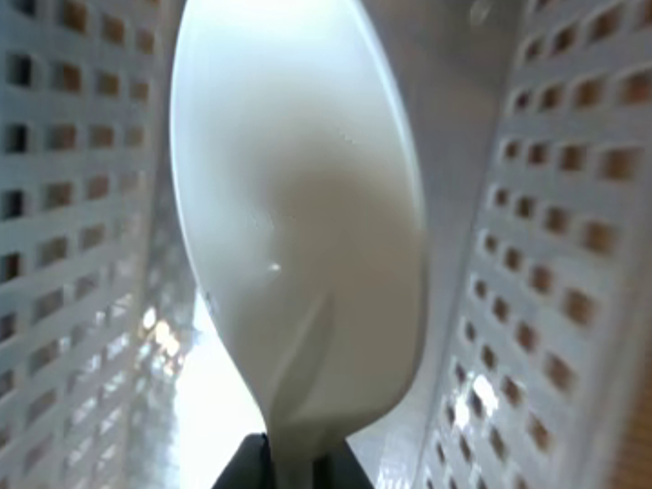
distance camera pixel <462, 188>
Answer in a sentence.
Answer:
In camera coordinates, pixel <462, 188> has a depth of 7.3 inches.
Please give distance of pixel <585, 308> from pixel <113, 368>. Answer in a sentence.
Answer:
A string stretched from pixel <585, 308> to pixel <113, 368> would measure 6.2 inches.
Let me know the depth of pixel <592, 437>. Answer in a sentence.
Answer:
Pixel <592, 437> is at a depth of 7.9 inches.
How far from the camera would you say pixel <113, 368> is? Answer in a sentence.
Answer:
Pixel <113, 368> sits 7.8 inches from the camera.
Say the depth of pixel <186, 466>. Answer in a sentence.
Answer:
In camera coordinates, pixel <186, 466> has a depth of 8.1 inches.
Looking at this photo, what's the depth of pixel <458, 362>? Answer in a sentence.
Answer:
The depth of pixel <458, 362> is 7.7 inches.
